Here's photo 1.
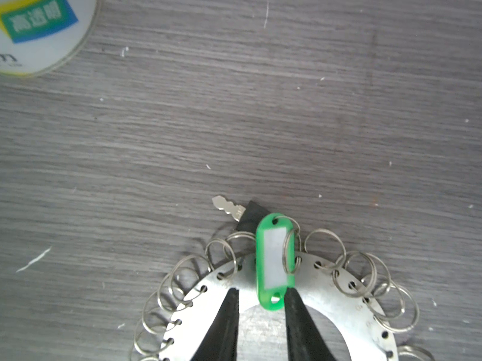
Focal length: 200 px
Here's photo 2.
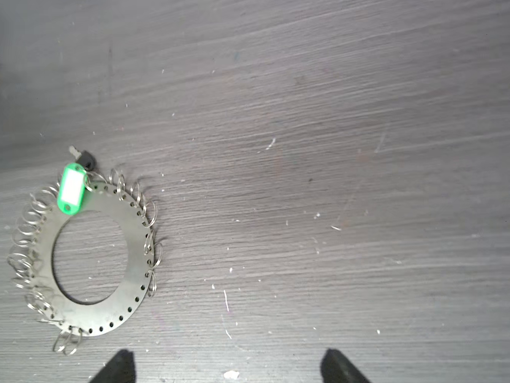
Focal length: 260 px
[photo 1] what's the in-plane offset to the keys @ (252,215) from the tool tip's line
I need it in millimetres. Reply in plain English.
Getting the TCP in line with the keys @ (252,215) takes 5 millimeters to the left and 19 millimeters up.
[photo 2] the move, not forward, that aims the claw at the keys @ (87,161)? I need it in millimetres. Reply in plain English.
To aim the arm at the keys @ (87,161), jog it 144 millimeters to the left and 17 millimeters up.
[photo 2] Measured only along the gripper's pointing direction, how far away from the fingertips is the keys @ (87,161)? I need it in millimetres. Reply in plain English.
The keys @ (87,161) lies ahead of the gripper tips, along the gripper axis, by 200 millimeters.
